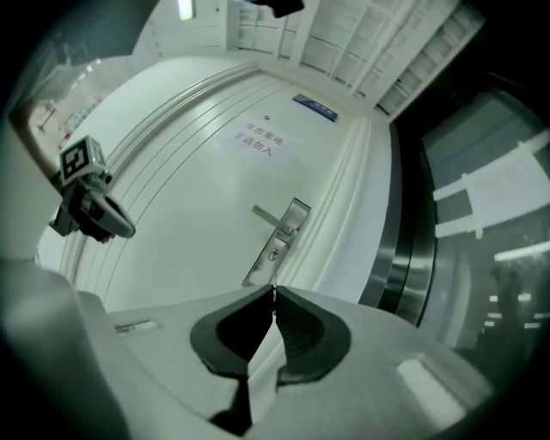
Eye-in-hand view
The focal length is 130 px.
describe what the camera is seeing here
A fisheye view over a gripper's dark fingertips, facing a closed pale door with a metal handle, next to a dark reflective glass panel.
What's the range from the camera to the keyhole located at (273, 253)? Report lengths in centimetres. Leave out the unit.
37.8
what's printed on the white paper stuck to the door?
It has two lines of reddish-pink Chinese characters.
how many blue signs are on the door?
Just one
